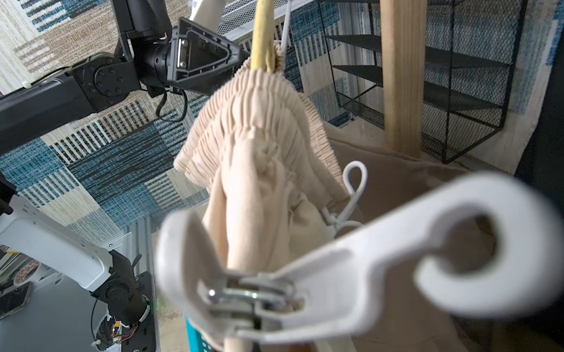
Checking: how far is the spot at pixel (178, 327) from my camera right now in inches?
Answer:
20.6
Give me the depth of the spot at pixel (76, 236). [inches]
Answer:
17.5
Depth estimate for the spot at pixel (217, 4), please. [inches]
Answer:
13.6
Distance from camera to the spot at pixel (7, 15) minus distance to the spot at pixel (133, 65): what is it in inches?
Answer:
5.0
